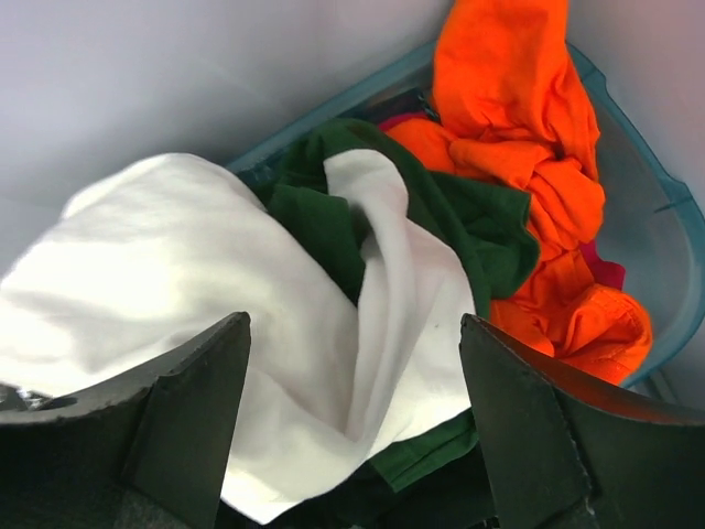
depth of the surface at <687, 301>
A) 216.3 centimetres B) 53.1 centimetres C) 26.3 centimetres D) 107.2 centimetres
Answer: C)
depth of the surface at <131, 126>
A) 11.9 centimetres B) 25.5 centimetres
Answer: B)
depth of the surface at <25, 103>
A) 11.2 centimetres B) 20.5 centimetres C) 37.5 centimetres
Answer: B)
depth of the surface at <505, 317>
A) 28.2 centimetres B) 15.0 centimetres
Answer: A)
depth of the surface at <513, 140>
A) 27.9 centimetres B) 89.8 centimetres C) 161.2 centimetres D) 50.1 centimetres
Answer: A)
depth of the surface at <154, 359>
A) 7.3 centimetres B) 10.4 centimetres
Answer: B)
